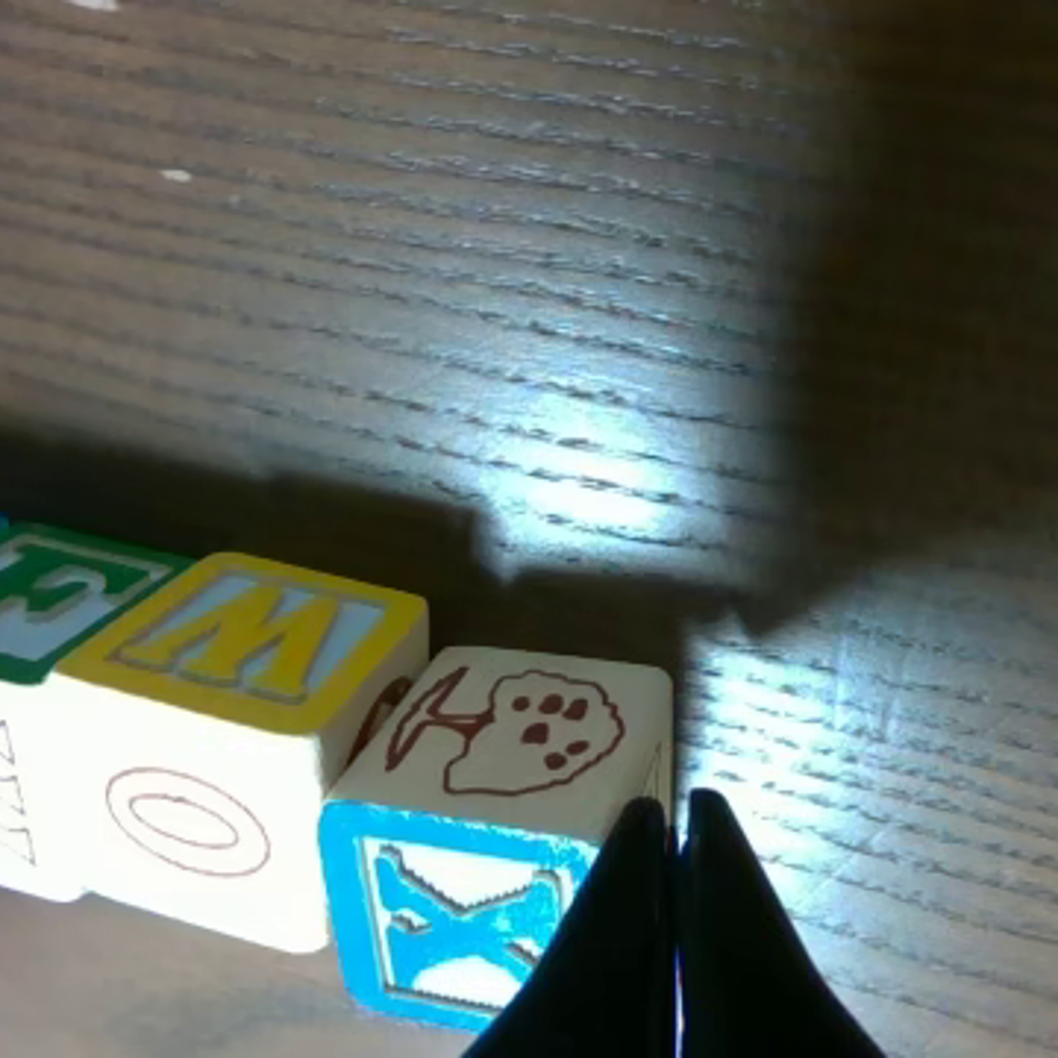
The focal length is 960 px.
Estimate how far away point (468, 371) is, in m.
0.104
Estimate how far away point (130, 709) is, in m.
0.096
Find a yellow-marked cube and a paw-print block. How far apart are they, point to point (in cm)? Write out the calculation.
Yellow-marked cube: at (233, 689), depth ≈ 9.8 cm
Paw-print block: at (506, 762), depth ≈ 9.9 cm
Difference across the image ≈ 2.9 cm
Depth difference = 9.9 - 9.8 = 0.1 cm
Straight-line distance = sqrt(difference across the image^2 + depth difference^2) = sqrt(2.9^2 + 0.1^2) = 2.9 cm
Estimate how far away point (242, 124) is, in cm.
9.8
